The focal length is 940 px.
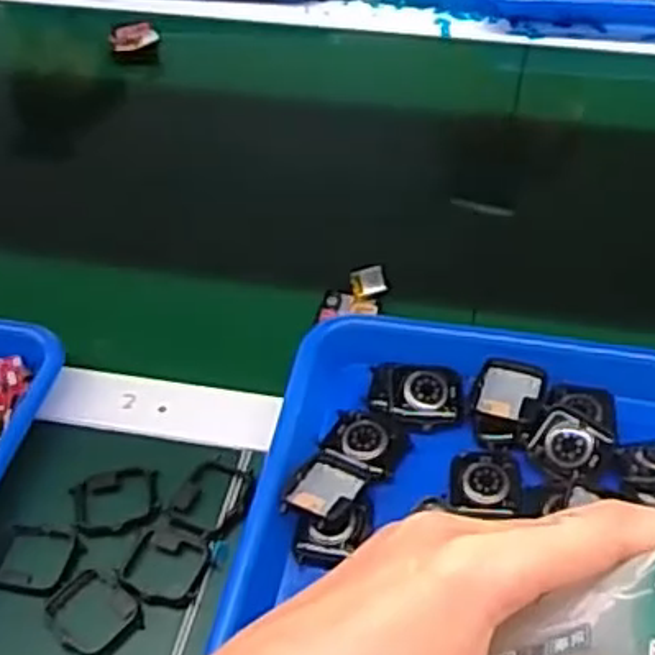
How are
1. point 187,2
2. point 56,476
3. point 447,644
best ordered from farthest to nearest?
1. point 187,2
2. point 56,476
3. point 447,644

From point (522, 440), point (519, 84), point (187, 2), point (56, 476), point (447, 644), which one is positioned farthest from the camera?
point (187, 2)

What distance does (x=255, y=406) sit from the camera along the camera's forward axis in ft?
2.041

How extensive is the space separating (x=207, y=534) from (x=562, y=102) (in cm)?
49.4

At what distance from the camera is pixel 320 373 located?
530mm

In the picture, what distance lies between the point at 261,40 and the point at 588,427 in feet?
1.683

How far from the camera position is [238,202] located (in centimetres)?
88.4

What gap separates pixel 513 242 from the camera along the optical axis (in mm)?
1246

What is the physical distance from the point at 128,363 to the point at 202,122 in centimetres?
22.4

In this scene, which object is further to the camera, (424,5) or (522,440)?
(424,5)

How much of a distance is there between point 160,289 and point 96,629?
1.344ft

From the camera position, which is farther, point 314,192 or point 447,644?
point 314,192

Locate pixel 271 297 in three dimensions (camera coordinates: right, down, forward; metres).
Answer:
(-0.052, -0.027, 0.907)

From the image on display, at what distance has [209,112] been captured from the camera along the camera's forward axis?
0.867 m

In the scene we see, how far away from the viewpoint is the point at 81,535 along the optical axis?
52.0 cm

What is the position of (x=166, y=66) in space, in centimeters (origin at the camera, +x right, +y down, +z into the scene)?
(-13.8, -22.4, 85.1)

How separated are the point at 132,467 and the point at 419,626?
34.8cm

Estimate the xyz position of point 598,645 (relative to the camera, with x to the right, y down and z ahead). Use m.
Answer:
(0.063, 0.074, 0.209)

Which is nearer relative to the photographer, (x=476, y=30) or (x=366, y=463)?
(x=366, y=463)

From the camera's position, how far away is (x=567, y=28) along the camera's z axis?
80.8 cm

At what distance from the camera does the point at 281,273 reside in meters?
0.909

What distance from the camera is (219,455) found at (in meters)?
0.538

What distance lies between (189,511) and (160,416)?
79mm
